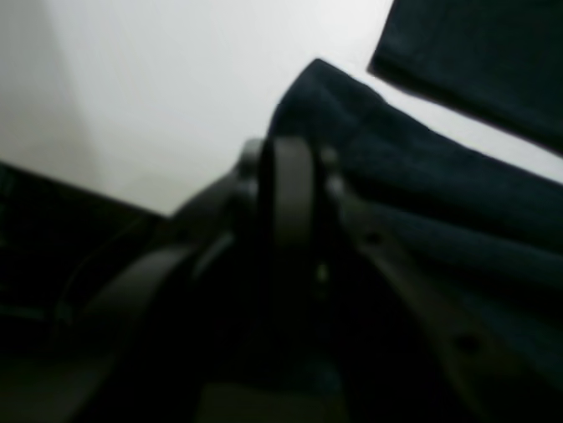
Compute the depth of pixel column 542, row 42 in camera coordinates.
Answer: Measured from the camera, pixel column 542, row 42 is 196 millimeters away.
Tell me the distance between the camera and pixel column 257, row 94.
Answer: Pixel column 257, row 94 sits 185 millimeters from the camera.
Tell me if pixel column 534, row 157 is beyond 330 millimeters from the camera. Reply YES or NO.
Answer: NO
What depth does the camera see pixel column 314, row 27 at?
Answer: Pixel column 314, row 27 appears at a camera distance of 190 millimeters.
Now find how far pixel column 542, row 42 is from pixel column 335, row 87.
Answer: The vector from pixel column 335, row 87 to pixel column 542, row 42 has a length of 96 millimeters.
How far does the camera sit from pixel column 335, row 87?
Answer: The distance between the camera and pixel column 335, row 87 comes out to 182 millimeters.
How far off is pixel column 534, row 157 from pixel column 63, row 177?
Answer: A string stretched from pixel column 63, row 177 to pixel column 534, row 157 would measure 191 millimeters.
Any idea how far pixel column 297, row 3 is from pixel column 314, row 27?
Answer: The distance separating pixel column 297, row 3 and pixel column 314, row 27 is roughly 13 millimeters.
